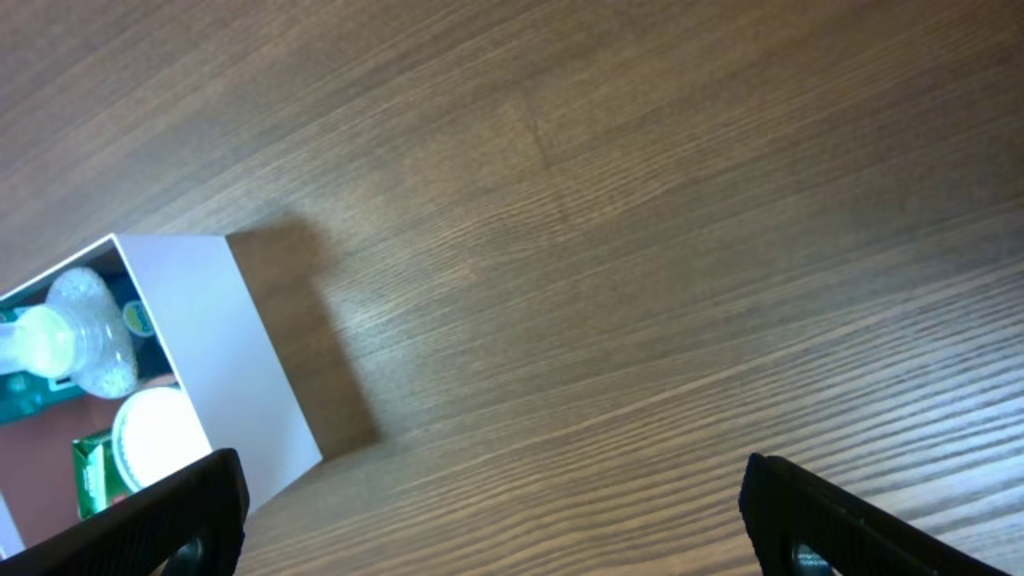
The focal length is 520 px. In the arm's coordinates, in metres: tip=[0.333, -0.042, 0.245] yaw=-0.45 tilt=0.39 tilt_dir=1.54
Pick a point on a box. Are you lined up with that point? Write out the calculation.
Box: pixel (180, 266)
Going straight down, the gripper lands at: (573, 311)
Error right in the image ~ -0.261 m
Error up in the image ~ 0.028 m
Image right, in the arm's axes = (cos(yaw), sin(yaw)) = (cos(-0.45), sin(-0.45)) = (0.900, -0.435)
Image up, in the arm's axes = (-sin(yaw), cos(yaw)) = (0.435, 0.900)
Move = error right * image right + error up * image up = -0.261 * (0.900, -0.435) + 0.028 * (0.435, 0.900) = (-0.223, 0.139) m
Goal = tip + move = (0.333, -0.042) + (-0.223, 0.139) = (0.110, 0.097) m
Distance to move = sqrt((-0.223)**2 + 0.139**2) = 0.263 m
Lined up (within 0.02 m)? 0.263 >= 0.02, so no
